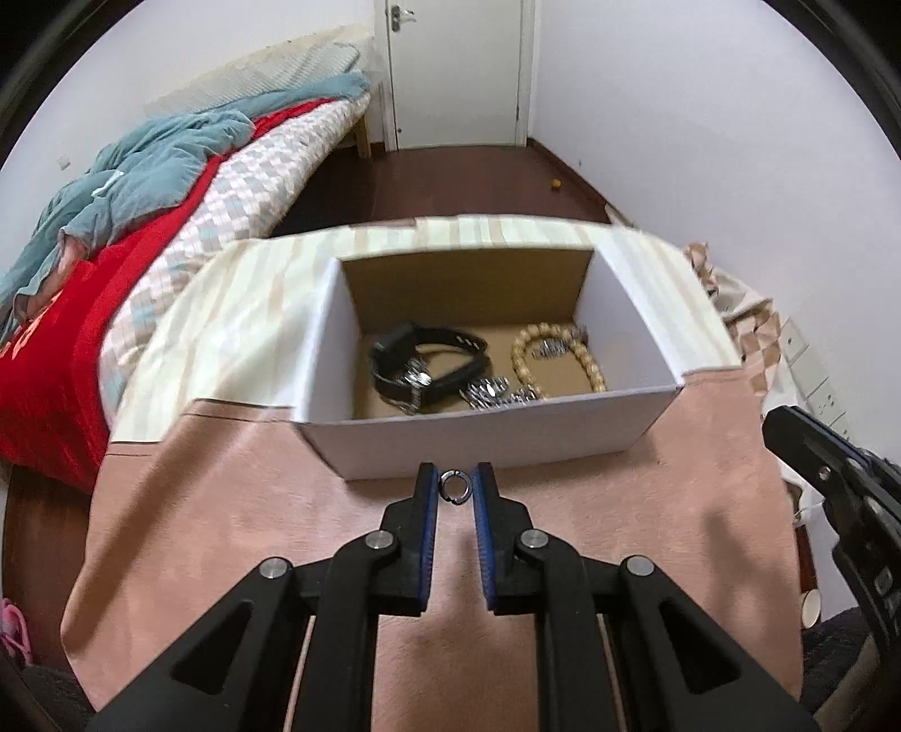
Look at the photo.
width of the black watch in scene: 52 mm.
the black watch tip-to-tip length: 74 mm.
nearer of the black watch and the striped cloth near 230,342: The black watch.
